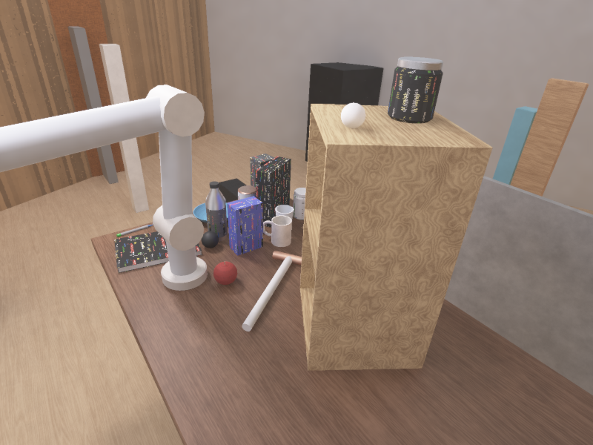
<question>Depth of the ball at (210, 239) from the viewer? Answer in a sentence.</question>
<answer>The distance between the lens and the ball at (210, 239) is 119.3 centimeters.</answer>
<question>Find the depth of the bottle at (216, 211). Answer in a sentence.</question>
<answer>The bottle at (216, 211) is at a depth of 120.6 centimeters.</answer>
<question>Distance from camera to the jar at (299, 203) minus distance to the hammer at (270, 287): what is it? Answer in a sentence.</question>
<answer>The jar at (299, 203) sits deeper in the scene than the hammer at (270, 287), by 34.9 centimeters.</answer>
<question>Judging from the image, how far is the hammer at (270, 287) from the jar at (299, 203)? Answer in a sentence.</question>
<answer>The straight-line distance between the hammer at (270, 287) and the jar at (299, 203) is 43.9 centimeters.</answer>
<question>Along the viewing direction, how far away is pixel (161, 324)? Answer in a sentence.</question>
<answer>Along the camera's viewing axis, pixel (161, 324) is 92.6 centimeters out.</answer>
<question>I wonder if pixel (344, 179) is further away from the camera than pixel (201, 431). (yes/no)</question>
<answer>No</answer>
<question>Find the distance between pixel (534, 437) and the camera. Answer in a sentence.</question>
<answer>The z-distance from the camera to pixel (534, 437) is 71.5 centimeters.</answer>
